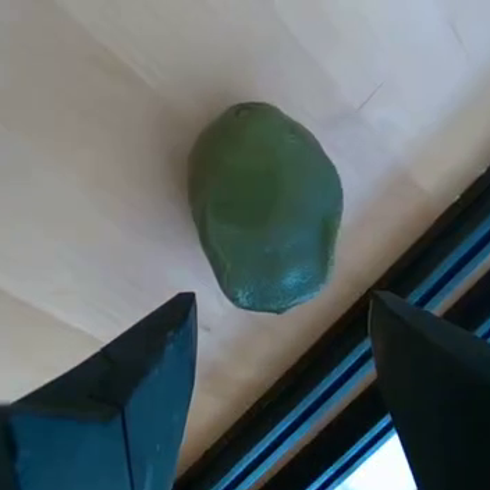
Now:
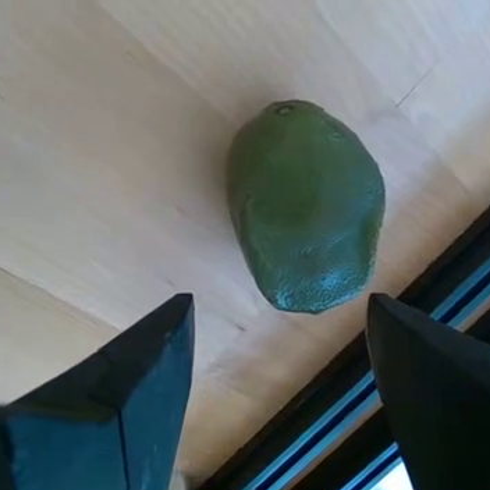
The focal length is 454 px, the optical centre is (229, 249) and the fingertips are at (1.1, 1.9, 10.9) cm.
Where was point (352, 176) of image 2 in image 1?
[311, 177]
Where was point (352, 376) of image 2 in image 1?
[316, 376]
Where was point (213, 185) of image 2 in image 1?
[175, 188]
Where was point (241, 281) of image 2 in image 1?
[205, 282]
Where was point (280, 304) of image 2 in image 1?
[242, 303]
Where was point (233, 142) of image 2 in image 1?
[194, 144]
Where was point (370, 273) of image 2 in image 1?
[330, 272]
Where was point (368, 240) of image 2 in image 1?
[326, 240]
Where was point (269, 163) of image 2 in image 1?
[229, 165]
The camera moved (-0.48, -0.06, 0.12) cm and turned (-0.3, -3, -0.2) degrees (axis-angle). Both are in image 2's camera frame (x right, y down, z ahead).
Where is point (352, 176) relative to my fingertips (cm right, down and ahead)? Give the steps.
In image 1: (311, 177)
Lens distortion: small
Without the rotation = (311, 177) rotated by (0.3, 3, 0.2) degrees = (336, 174)
Parallax in x = 336 - 352 = -16 px
Pixels from centre = 336 - 229 = 107 px
Depth = (focal length * move right - pixels from centre * move ahead) / parallax = (454 * (-0.48) - 107 * 0.12) / (-16) = (-217.92 - 12.84) / (-16) = -230.76 / (-16) = 14.4 cm
Right of the camera = (x - centre x) * depth / focal length = (352 - 229) * 14.4 / 454 = 3.9 cm
Down from the camera = (y - centre y) * depth / focal length = (176 - 249) * 14.4 / 454 = -2.3 cm
From the fingertips = (right, down, depth) - fingertips = (3.9, -2.3, 14.4) - (1.1, 1.9, 10.9) = (2.8, -4.2, 3.5) cm
Would closing now pinch that exact spot? no
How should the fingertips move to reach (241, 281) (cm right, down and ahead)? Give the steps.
In image 1: (205, 282)
Lens distortion: small
Without the rotation = (205, 282) rotated by (0.3, 3, 0.2) degrees = (229, 280)
Parallax in x = 229 - 241 = -12 px
Pixels from centre = 229 - 229 = 0 px
Depth = (focal length * move right - pixels from centre * move ahead) / parallax = (454 * (-0.48) - 0 * 0.12) / (-12) = (-217.92 - 0) / (-12) = -217.92 / (-12) = 18.2 cm
Right of the camera = (x - centre x) * depth / focal length = (241 - 229) * 18.2 / 454 = 0.5 cm
Down from the camera = (y - centre y) * depth / focal length = (281 - 249) * 18.2 / 454 = 1.3 cm
From the fingertips = (right, down, depth) - fingertips = (0.5, 1.3, 18.2) - (1.1, 1.9, 10.9) = (-0.6, -0.6, 7.3) cm
Would closing now pinch that exact spot? no
